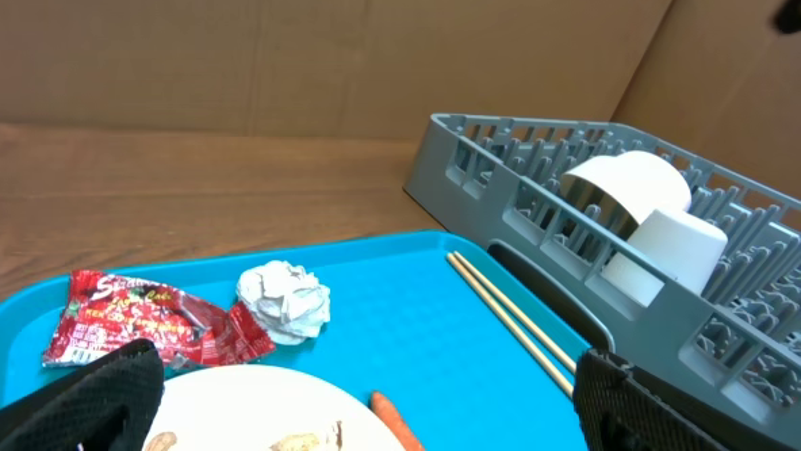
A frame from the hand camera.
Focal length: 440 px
lateral correction for the red snack wrapper near 122,309: left
axial distance tip to the red snack wrapper near 122,309 (metres): 0.151
